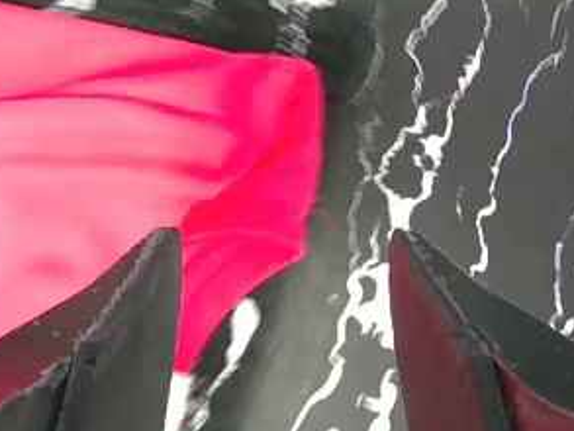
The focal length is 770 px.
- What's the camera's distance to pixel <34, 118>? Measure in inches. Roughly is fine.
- about 11 in
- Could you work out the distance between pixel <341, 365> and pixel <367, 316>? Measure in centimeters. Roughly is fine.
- about 2 cm
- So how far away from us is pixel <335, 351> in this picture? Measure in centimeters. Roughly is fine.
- about 33 cm
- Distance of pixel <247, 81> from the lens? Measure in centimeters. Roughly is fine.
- about 29 cm
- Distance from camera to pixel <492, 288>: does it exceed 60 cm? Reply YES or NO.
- NO
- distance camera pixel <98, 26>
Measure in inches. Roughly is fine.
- about 11 in
